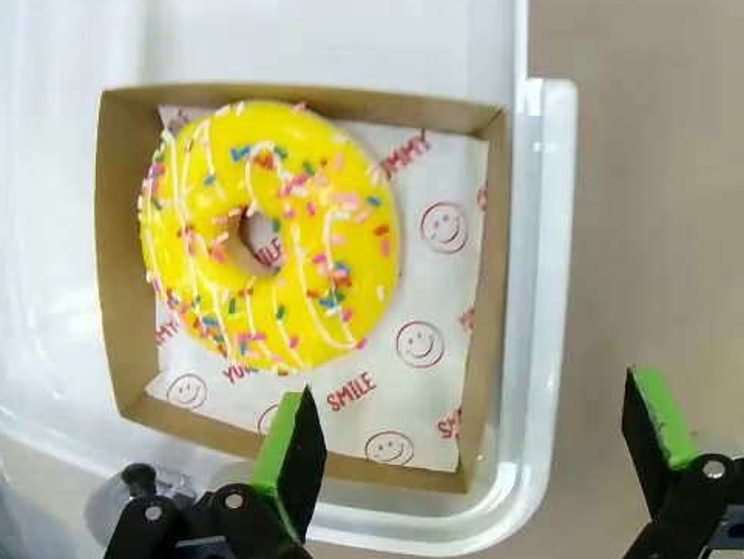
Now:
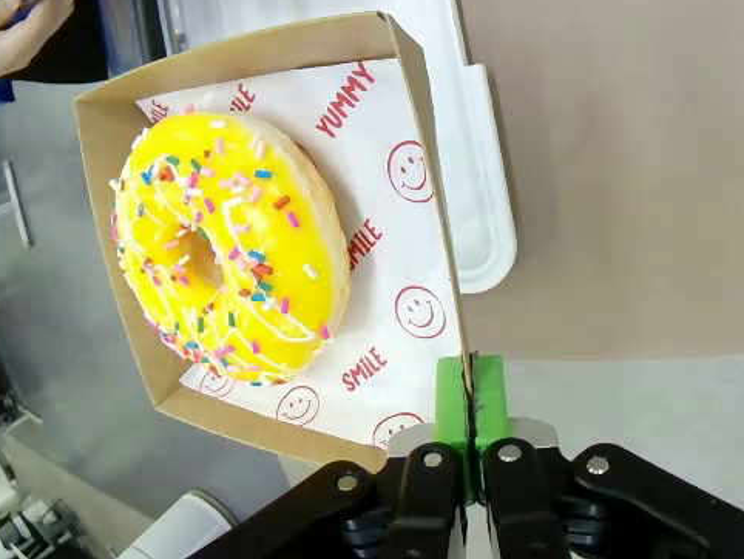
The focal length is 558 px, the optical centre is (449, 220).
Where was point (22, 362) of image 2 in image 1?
out of view
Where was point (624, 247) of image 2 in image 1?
hidden
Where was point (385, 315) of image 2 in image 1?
moved
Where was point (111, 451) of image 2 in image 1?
out of view
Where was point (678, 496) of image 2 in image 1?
on the gripper
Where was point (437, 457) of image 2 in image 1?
on the gripper
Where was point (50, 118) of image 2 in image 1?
out of view
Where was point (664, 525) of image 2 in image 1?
on the gripper
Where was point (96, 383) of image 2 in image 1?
out of view
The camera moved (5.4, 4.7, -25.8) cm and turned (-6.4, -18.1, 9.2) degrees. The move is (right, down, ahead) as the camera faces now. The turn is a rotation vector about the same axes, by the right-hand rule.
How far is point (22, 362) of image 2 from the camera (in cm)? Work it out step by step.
Match in image 1: out of view, so can't triangulate
Depth by eye ~ 306.2 cm
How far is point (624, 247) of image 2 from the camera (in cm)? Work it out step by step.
Match in image 1: hidden, so can't triangulate
Depth by eye ~ 42.3 cm
